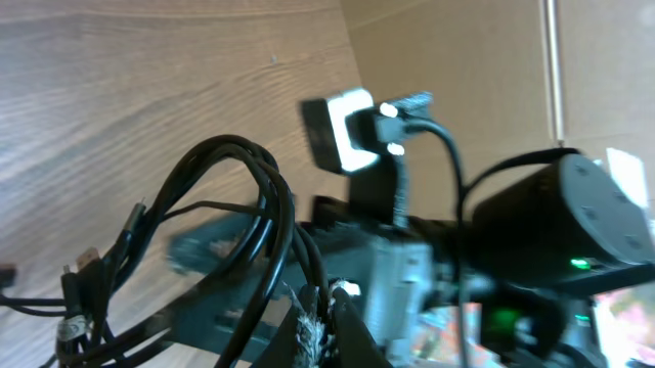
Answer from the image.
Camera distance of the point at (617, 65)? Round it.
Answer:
about 66 centimeters
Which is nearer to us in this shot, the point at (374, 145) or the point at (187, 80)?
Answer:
the point at (374, 145)
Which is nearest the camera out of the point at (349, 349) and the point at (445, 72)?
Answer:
the point at (349, 349)
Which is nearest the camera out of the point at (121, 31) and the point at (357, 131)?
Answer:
the point at (357, 131)
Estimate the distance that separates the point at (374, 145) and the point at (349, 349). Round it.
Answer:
about 11 centimeters
